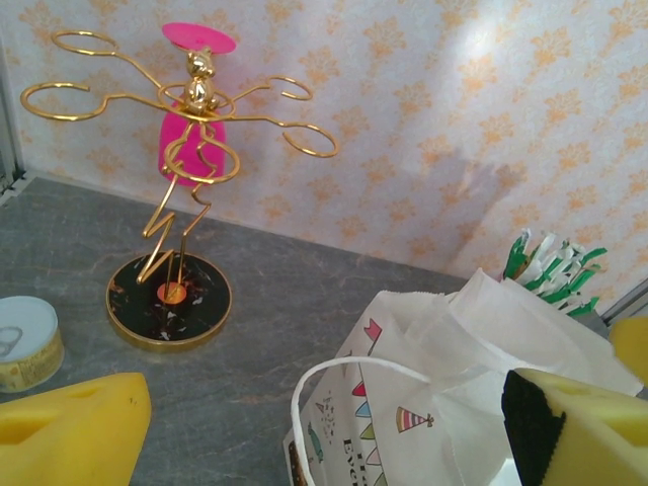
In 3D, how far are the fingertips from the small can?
40.1 centimetres, roughly.
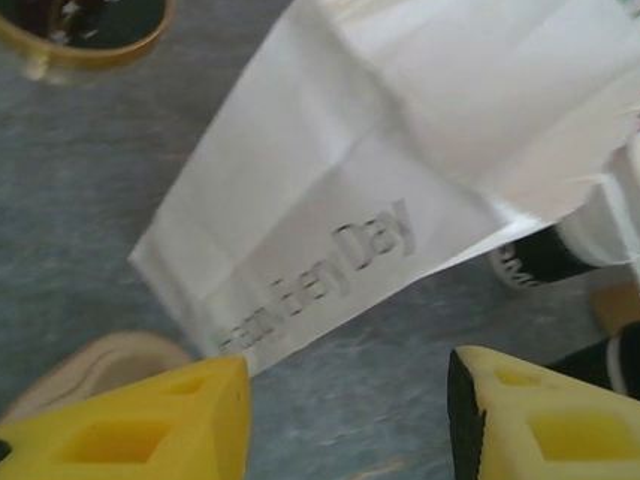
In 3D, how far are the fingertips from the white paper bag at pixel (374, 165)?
13.3 centimetres, roughly.
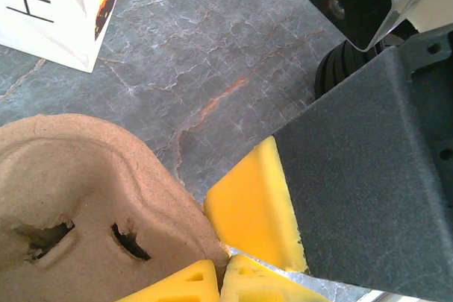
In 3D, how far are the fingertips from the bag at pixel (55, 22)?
14.0 centimetres, roughly.
